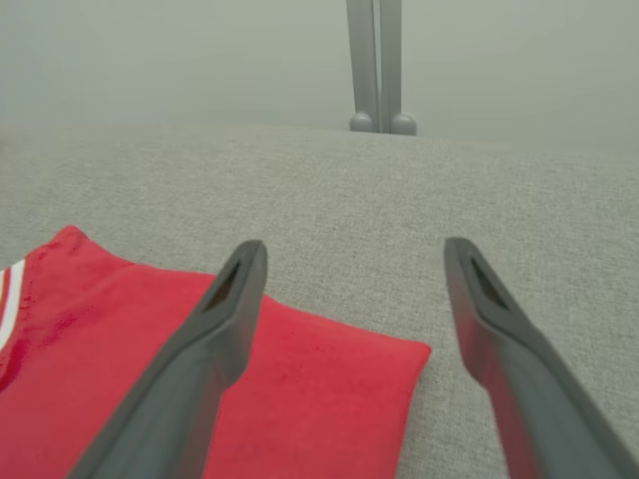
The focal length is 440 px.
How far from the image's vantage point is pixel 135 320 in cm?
21.4

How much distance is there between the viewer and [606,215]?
27.4 cm

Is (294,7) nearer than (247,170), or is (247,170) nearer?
(247,170)

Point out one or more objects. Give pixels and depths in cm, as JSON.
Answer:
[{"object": "garment", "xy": [303, 407], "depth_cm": 17.5}]

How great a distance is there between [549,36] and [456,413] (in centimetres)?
55.3

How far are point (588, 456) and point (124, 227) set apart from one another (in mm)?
311

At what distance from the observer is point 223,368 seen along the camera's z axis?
84mm

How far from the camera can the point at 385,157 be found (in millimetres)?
363

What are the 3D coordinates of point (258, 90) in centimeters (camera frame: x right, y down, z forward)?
(-10.3, -25.6, 75.5)

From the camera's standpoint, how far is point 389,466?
160 millimetres

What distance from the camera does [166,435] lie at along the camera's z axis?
0.066m

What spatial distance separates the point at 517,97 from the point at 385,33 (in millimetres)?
212

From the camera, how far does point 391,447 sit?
16.3 centimetres

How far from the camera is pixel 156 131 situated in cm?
45.2

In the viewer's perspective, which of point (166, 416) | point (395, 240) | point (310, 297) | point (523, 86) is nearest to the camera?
point (166, 416)

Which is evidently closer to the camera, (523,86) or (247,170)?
(247,170)

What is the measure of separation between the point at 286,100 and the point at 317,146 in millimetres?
398

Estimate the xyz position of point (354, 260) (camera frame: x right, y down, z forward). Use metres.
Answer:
(0.021, 0.012, 0.263)
